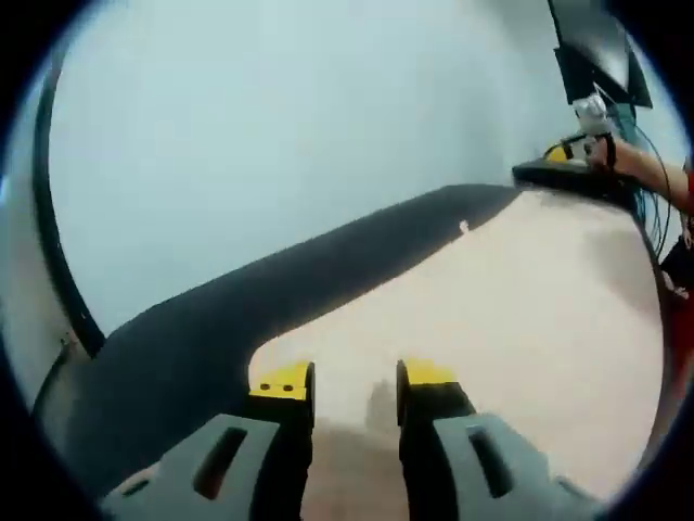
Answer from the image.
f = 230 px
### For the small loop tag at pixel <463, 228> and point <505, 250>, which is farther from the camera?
the small loop tag at pixel <463, 228>

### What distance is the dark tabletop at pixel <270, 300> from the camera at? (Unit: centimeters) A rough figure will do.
approx. 30 centimeters

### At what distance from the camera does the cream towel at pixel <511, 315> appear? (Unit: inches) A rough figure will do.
approx. 6 inches

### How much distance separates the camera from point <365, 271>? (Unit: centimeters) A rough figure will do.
approx. 31 centimeters

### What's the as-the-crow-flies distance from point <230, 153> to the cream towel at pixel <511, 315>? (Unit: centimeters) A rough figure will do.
approx. 54 centimeters

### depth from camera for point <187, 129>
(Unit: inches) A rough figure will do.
approx. 13 inches

